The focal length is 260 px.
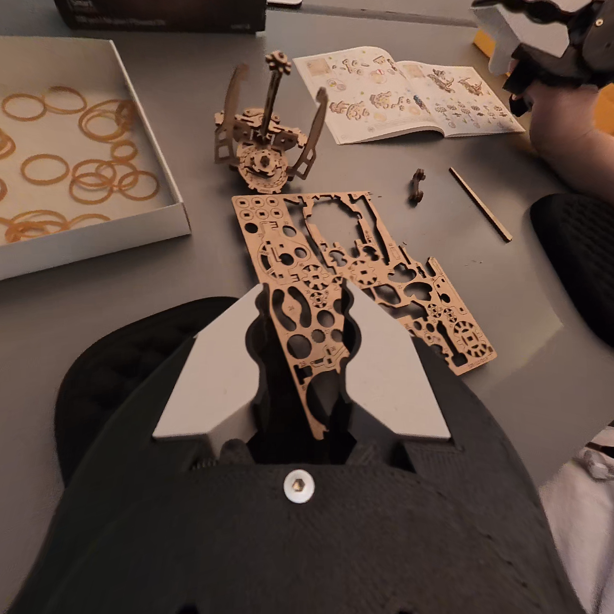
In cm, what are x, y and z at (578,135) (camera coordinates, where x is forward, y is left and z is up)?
(29.8, -31.4, 19.8)

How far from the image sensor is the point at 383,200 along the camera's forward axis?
10.05 inches

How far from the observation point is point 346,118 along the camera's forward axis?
0.28m

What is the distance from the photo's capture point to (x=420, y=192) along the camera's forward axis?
255mm

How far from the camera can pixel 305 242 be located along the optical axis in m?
0.20

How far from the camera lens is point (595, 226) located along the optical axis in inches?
11.17

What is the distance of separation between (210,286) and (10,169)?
0.527ft

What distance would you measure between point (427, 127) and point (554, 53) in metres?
0.12

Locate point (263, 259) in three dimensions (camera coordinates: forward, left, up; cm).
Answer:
(19.1, 3.3, 3.5)

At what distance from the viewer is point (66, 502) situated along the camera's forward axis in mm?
52

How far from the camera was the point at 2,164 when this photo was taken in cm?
18.1

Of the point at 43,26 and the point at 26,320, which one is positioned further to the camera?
the point at 43,26

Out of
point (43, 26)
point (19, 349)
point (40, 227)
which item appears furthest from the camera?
point (43, 26)

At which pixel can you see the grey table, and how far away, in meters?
(199, 289), 0.182 meters

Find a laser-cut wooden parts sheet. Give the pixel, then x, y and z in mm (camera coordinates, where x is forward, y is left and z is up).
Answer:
[362, 265], at (208, -45, 33)

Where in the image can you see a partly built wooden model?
(265, 146)

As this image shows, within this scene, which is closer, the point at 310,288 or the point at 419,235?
the point at 310,288

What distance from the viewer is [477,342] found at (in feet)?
0.68

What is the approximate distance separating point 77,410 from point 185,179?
0.18 meters

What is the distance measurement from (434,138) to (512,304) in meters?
0.22

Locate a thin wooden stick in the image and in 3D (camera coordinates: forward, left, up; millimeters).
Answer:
(478, 203), at (282, -188, 113)
